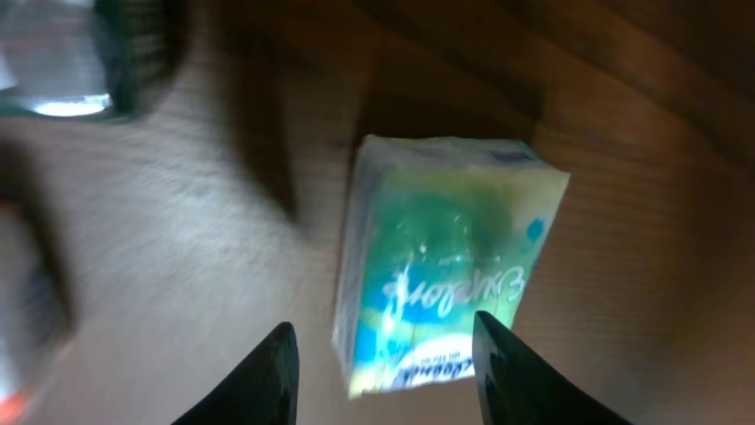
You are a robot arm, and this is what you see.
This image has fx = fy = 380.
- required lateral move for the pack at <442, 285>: right
